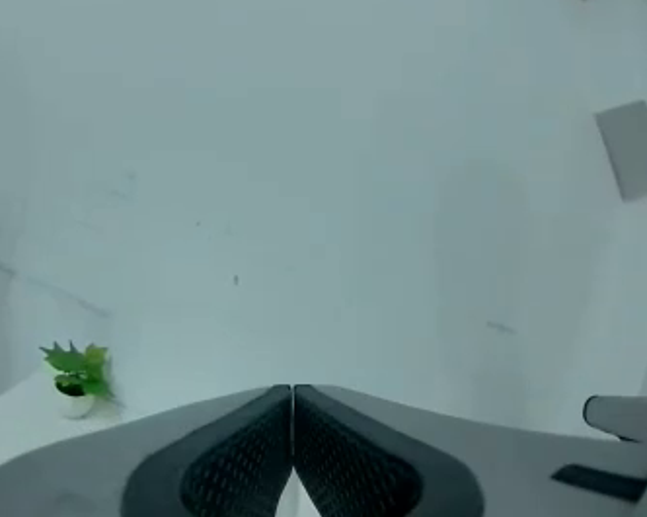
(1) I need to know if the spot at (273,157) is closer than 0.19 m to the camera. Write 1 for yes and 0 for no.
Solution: 0
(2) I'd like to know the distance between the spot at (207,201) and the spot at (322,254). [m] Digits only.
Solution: 0.179
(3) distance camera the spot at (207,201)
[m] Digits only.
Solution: 0.381
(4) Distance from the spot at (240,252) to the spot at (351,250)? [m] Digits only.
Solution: 0.160
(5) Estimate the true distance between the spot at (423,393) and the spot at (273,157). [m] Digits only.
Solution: 0.449
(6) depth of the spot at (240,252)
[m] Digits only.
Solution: 0.395
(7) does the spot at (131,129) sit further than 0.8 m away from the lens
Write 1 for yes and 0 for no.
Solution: 0
